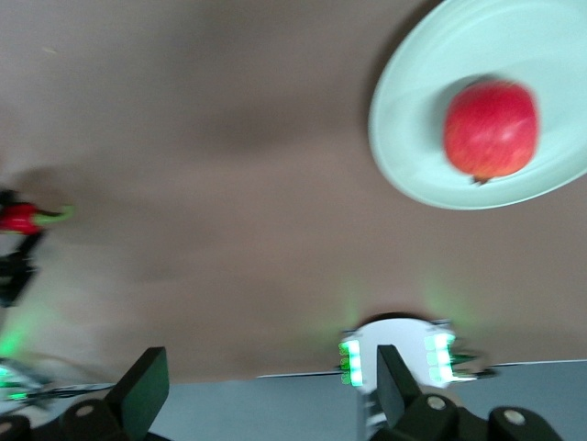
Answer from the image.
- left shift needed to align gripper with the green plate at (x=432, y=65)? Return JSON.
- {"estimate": false}
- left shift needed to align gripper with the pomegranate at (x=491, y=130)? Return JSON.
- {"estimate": false}
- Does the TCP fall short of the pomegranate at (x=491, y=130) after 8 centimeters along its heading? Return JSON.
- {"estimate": true}
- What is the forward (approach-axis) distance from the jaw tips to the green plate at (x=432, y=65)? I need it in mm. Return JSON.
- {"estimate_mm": 150}
